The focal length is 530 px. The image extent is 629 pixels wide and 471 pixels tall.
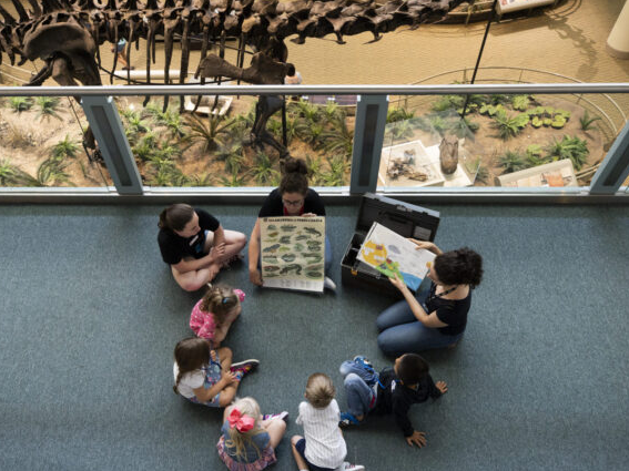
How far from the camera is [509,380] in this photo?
3.28m

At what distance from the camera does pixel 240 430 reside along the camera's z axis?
2.60 metres

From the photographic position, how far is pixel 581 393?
321 cm

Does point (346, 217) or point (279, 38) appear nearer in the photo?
point (346, 217)

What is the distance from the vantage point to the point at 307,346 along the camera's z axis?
11.3 ft

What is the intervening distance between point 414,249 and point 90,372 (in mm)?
2224

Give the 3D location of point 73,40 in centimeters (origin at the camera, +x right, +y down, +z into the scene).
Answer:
(-209, -169, 463)

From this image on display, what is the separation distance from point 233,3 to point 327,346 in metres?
3.35

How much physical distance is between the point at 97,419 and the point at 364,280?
1.88 metres

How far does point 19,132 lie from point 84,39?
1.27m

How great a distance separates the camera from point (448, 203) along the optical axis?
4197mm

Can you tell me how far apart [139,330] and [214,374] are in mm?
768

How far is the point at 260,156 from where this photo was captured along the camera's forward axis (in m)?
3.96

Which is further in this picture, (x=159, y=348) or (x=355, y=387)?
(x=159, y=348)

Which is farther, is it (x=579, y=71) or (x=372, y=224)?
(x=579, y=71)

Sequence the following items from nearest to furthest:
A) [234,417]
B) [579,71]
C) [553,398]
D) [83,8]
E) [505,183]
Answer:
[234,417] → [553,398] → [505,183] → [83,8] → [579,71]

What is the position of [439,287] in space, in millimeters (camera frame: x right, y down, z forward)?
(731, 305, 3067)

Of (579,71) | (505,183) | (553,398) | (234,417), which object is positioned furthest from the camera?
(579,71)

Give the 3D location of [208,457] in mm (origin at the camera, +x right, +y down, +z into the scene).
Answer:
(-615, 1283, 3009)

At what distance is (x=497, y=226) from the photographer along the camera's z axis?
404 cm

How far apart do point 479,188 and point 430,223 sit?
33.4 inches

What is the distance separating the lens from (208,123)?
3.79 meters

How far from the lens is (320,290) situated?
3612mm
